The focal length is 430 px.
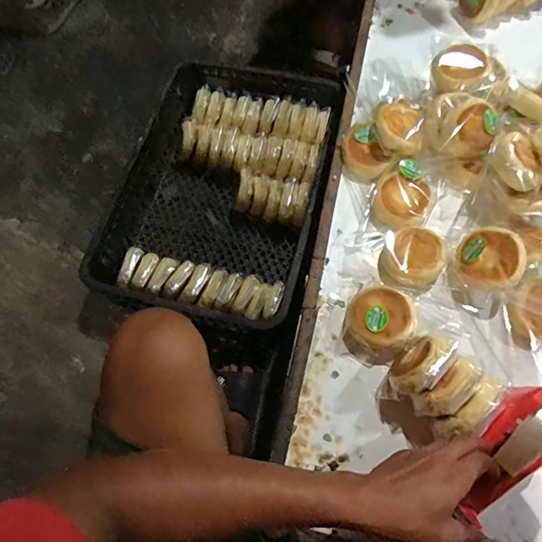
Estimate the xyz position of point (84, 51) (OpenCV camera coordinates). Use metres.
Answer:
(-0.574, -0.677, 1.313)

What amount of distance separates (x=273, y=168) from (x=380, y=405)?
589 millimetres

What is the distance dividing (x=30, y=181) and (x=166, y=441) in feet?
3.21

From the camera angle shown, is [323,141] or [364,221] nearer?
[364,221]

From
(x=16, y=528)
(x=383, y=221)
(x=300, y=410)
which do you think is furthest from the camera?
(x=383, y=221)

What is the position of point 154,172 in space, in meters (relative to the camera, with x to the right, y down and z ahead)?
(-0.283, -0.240, 1.035)

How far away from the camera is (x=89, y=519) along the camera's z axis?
331 millimetres

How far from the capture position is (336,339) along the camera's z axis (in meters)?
0.62

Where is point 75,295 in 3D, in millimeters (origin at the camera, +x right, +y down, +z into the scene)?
(-443, 54, 964)

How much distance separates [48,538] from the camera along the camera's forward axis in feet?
0.92

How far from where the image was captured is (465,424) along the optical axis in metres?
0.50

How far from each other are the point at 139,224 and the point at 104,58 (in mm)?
673

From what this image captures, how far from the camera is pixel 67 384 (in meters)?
0.88

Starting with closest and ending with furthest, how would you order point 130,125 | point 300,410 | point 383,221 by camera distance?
point 300,410
point 383,221
point 130,125

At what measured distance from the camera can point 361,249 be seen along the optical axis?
2.192 feet

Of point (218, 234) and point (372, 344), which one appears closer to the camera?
point (372, 344)

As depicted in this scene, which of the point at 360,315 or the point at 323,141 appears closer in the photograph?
the point at 360,315

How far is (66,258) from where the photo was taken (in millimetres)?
994

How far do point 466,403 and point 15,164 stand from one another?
116.5 centimetres

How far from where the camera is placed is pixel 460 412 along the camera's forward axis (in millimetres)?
504

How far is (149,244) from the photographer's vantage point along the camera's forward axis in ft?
3.25

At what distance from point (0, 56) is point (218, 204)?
2.681ft

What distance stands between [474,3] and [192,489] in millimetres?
959
